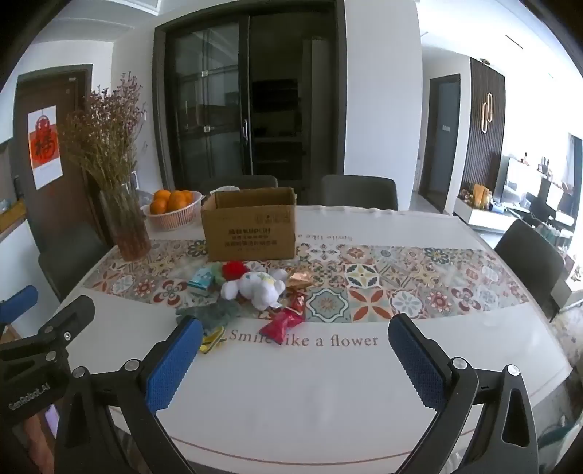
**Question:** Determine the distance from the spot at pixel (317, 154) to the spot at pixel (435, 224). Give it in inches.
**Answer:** About 49.8 inches.

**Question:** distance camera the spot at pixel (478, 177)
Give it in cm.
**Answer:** Looks like 209.0 centimeters.

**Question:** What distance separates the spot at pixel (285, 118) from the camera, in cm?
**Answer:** Looks like 164.7 centimeters.

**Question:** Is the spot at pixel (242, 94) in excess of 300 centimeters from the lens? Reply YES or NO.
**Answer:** NO

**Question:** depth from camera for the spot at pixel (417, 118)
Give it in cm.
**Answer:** Around 130.0 centimeters.

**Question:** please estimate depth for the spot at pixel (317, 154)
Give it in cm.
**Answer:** I'd say 176.5 centimeters.

